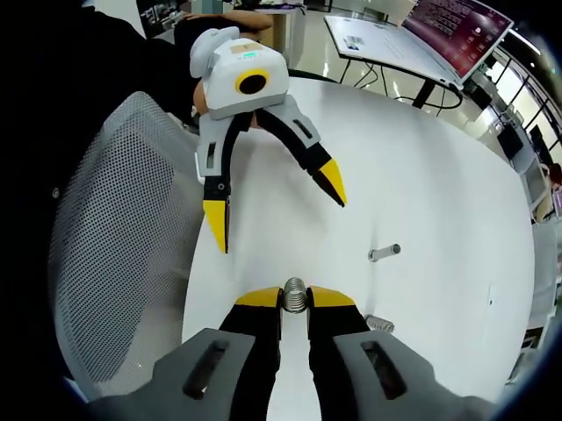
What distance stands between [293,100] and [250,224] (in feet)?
0.522

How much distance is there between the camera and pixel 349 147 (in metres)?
0.289

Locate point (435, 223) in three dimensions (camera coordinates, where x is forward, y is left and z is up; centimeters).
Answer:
(24.2, -24.9, -2.8)

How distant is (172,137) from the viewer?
7.69 inches

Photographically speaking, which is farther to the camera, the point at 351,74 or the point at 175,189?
the point at 351,74

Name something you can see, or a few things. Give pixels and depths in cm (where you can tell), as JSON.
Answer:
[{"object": "grey mesh chair", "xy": [114, 227]}, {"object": "bare metal pin", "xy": [384, 253], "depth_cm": 18.5}, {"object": "loose spring", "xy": [297, 295], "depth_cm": 10.6}]

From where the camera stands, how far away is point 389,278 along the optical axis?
211 mm

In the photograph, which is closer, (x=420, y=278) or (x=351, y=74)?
(x=420, y=278)

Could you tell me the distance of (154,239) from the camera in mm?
194

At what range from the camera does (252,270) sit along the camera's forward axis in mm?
215

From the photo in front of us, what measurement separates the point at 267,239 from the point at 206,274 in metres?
0.093

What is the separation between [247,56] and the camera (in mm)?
101

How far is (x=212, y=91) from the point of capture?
117mm

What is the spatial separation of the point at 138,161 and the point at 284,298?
213mm

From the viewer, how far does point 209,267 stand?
21.4cm

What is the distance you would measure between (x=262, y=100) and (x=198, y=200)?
0.188 meters

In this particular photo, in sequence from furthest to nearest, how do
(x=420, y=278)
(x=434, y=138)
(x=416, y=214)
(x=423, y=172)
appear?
(x=434, y=138), (x=423, y=172), (x=416, y=214), (x=420, y=278)

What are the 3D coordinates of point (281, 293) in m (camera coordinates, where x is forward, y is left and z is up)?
(0.106, 0.004, -0.053)
